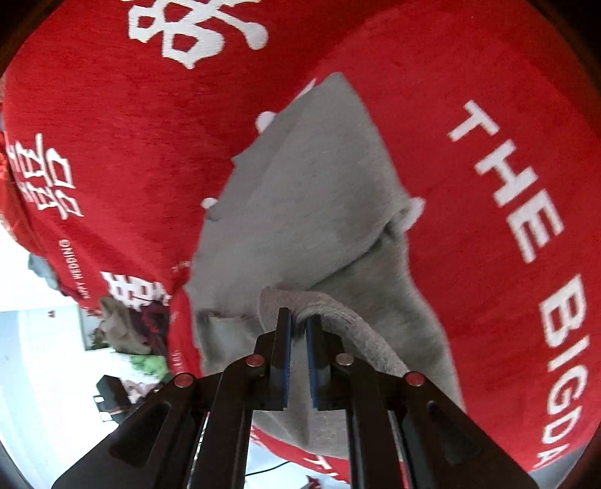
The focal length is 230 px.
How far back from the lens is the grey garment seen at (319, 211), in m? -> 0.188 m.
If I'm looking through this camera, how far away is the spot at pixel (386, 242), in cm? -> 15.4 cm.
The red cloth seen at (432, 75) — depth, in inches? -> 4.7 in.
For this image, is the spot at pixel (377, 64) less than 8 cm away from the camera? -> Nope.
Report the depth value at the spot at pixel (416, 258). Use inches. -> 5.5 in.
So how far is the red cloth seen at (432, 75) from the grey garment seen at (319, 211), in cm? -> 15.4 cm.
